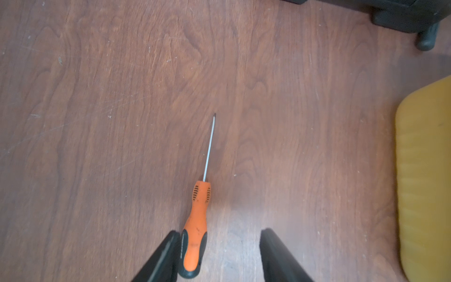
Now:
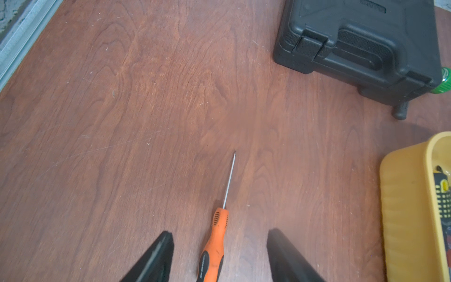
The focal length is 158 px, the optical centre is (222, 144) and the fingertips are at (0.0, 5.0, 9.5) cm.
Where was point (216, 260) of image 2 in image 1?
[196, 238]
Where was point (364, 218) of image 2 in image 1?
[374, 175]
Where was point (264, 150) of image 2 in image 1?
[250, 109]
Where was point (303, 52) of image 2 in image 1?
out of view
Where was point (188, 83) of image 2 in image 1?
[149, 35]
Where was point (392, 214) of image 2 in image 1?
[409, 168]
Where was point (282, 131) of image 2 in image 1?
[272, 82]
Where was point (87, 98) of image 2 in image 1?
[30, 70]
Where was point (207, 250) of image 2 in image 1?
[186, 228]
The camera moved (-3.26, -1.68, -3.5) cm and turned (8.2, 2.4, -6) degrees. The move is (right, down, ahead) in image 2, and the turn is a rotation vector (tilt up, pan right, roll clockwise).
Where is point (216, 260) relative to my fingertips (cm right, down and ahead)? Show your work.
In image 1: (196, 238)
Lens distortion: small
Without the rotation = (196, 238) rotated by (-8.2, -2.4, 6) degrees = (174, 269)
Disparity in x = 174 - 216 = -42 px
Pixels from centre = 174 - 222 = -48 px
Depth = (focal length × move right - pixels from centre × move ahead) / disparity = (158 × (-3.26) - (-48) × (-3.5)) / (-42) = (-515.08 - 168) / (-42) = -683.08 / (-42) = 16.3 cm
Right of the camera ≈ -0.6 cm
Down from the camera ≈ 11.2 cm
Offset = (right, down, depth) - fingertips = (-0.6, 11.2, 16.3) - (0.0, 5.0, 9.5) = (-0.6, 6.2, 6.8) cm
Between the fingers? no
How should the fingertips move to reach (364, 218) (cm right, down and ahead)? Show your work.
In image 1: (374, 175)
Lens distortion: small
Without the rotation = (374, 175) rotated by (-8.2, -2.4, 6) degrees = (363, 213)
Disparity in y = 213 - 218 = -5 px, too small to triangulate
Depth ≈ 22.3 cm
Right of the camera ≈ 20.2 cm
Down from the camera ≈ 9.7 cm
Offset = (right, down, depth) - fingertips = (20.2, 9.7, 22.3) - (0.0, 5.0, 9.5) = (20.2, 4.7, 12.8) cm
Between the fingers? no
